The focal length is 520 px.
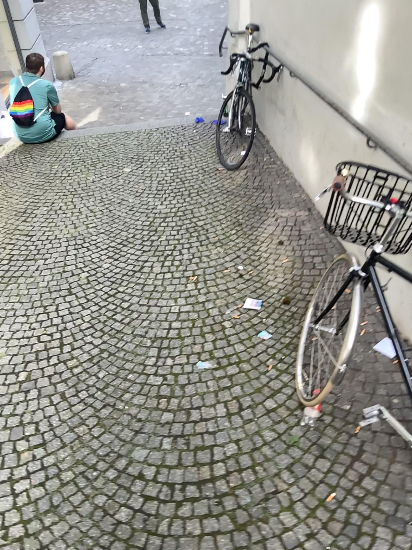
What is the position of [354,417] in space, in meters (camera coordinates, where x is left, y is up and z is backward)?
(-0.63, -0.61, -2.19)

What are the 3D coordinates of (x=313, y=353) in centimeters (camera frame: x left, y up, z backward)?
(-49, -36, -233)

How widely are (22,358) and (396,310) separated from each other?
6.32ft

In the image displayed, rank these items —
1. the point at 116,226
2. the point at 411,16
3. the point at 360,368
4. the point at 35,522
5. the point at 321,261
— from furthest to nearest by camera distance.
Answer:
the point at 116,226 > the point at 321,261 > the point at 360,368 > the point at 411,16 > the point at 35,522

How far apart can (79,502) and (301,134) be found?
306 cm

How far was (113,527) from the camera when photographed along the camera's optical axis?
6.26 ft

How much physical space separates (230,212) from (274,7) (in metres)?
1.71

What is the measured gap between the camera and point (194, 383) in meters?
2.48

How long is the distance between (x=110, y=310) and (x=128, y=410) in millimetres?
802

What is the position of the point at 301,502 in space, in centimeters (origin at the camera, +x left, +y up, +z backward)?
(-35, -85, -191)

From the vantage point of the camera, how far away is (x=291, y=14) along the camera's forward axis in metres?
3.71

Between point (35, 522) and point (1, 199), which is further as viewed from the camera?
point (1, 199)

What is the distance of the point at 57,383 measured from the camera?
2550 mm

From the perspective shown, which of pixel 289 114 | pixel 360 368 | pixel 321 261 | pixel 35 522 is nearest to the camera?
pixel 35 522

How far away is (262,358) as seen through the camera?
258 centimetres

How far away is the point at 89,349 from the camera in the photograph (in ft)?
9.04

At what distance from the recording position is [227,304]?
2.98 m

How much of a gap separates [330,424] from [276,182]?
2.53m

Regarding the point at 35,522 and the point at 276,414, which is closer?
the point at 35,522

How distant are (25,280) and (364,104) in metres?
2.30

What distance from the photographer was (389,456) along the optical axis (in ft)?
6.62

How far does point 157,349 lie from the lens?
8.91 feet

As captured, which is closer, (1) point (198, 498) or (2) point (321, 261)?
(1) point (198, 498)
